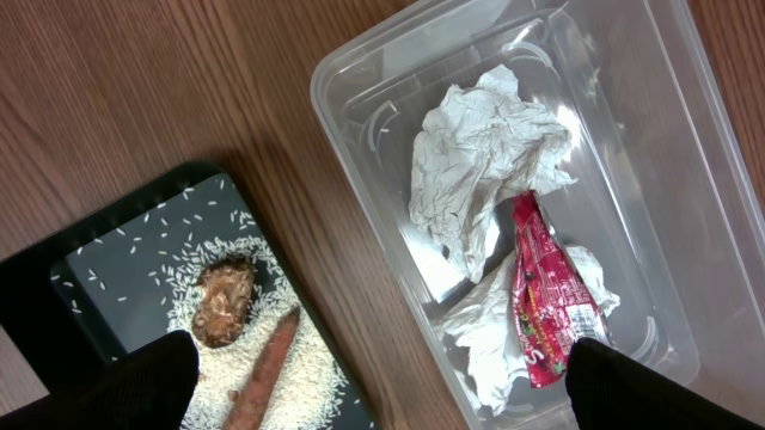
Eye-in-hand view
### In gripper coordinates, how is the brown stick offset from the fingertips? Tell me briefly.
4 in left, 7 in down and 5 in forward, gripper frame.

### Please report the left/right offset of the red wrapper from the gripper. Tell me briefly.
About 5 in right.

### Along the direction of approach, how far does the red wrapper lie ahead of the tips? Tell me briefly.
6 in ahead.

### What's the fingertip-to-target distance if the target is the black tray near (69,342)? Tell me briefly.
Around 13 in to the black tray.

